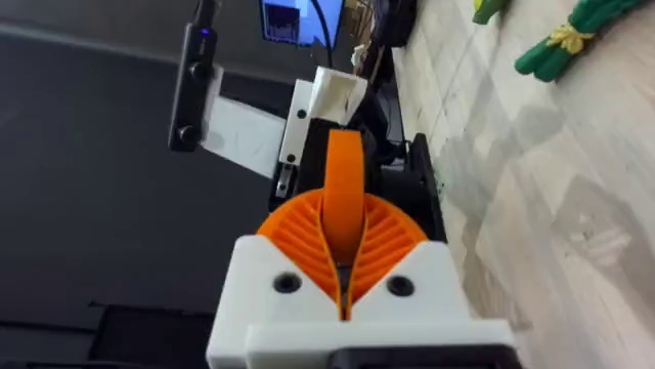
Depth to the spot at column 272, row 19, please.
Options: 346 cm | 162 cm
162 cm
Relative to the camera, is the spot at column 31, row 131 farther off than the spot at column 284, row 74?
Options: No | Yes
No
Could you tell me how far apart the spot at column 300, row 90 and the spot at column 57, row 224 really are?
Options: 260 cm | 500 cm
260 cm
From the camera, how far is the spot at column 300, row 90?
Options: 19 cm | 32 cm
32 cm
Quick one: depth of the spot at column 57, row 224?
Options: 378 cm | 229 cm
229 cm
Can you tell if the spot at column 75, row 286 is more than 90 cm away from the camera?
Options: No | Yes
Yes
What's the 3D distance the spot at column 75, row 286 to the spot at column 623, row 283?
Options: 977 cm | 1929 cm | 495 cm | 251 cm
251 cm
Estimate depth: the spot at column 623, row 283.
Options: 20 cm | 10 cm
20 cm
